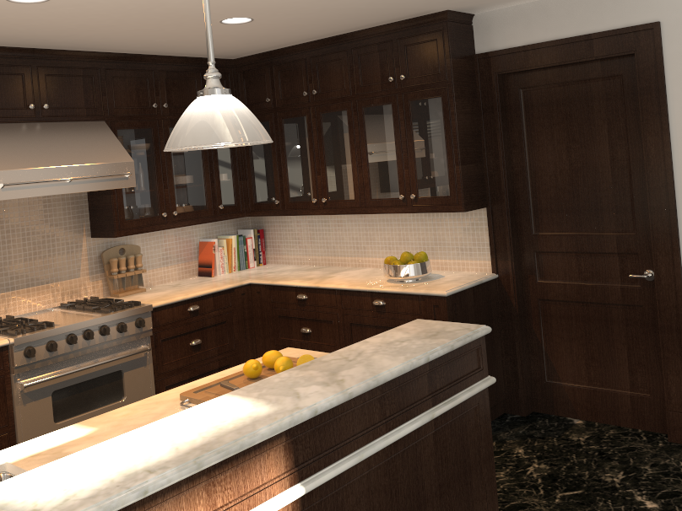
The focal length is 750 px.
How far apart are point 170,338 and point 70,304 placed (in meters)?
0.69

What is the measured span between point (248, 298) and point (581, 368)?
233 centimetres

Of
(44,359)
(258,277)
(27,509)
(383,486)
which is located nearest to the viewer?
(27,509)

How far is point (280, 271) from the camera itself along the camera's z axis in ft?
18.9

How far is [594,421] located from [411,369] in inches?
109

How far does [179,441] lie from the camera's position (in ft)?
6.17

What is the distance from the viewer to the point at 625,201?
14.3 ft

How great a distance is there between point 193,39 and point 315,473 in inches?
133

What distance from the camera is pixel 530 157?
4704 millimetres

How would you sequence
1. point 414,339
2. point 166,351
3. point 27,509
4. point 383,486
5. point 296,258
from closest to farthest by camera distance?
point 27,509
point 383,486
point 414,339
point 166,351
point 296,258

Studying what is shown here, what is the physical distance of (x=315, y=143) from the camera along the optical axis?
17.5 feet

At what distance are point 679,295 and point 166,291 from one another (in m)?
3.29

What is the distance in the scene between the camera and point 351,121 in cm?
508

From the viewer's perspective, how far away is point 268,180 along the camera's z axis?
570 cm

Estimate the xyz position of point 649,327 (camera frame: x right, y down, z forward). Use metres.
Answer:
(1.77, 0.41, 4.40)

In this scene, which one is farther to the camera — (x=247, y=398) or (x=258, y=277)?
(x=258, y=277)

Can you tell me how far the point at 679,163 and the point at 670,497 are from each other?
1.69 m

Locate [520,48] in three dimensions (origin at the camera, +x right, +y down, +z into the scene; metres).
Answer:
(1.11, -1.27, 4.49)

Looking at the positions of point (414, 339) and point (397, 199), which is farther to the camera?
point (397, 199)

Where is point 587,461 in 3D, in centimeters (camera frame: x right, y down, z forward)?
(132, 109, 419)

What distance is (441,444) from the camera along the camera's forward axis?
257 cm

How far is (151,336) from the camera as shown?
16.1 feet
